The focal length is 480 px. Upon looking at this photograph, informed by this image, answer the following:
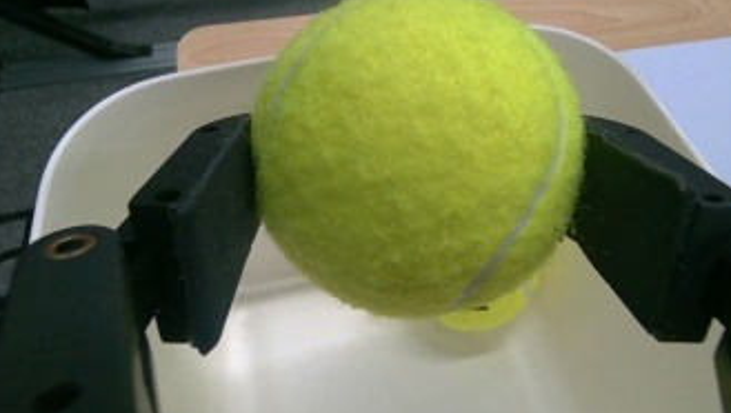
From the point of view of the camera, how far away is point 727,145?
322mm

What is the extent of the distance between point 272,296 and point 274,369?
0.038 metres

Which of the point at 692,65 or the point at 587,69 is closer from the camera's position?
the point at 587,69

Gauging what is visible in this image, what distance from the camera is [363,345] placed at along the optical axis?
0.825ft

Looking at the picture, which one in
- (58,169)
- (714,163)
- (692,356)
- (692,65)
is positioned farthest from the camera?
(692,65)

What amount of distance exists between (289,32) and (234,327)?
0.789 feet

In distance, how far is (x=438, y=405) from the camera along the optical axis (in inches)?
9.40

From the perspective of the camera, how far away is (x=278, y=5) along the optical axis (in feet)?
4.502

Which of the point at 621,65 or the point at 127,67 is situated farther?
the point at 127,67

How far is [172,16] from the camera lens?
1.342 meters

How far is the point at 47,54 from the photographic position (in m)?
1.299

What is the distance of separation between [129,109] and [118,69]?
132.2 cm

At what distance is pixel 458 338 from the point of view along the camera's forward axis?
0.836 feet

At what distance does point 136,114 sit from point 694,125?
1.162 ft

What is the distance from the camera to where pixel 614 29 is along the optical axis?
407 mm

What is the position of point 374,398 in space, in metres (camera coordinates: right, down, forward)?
(0.005, 0.094, 0.239)

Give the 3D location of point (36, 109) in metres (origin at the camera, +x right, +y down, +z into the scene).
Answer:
(-0.820, -0.242, 1.217)
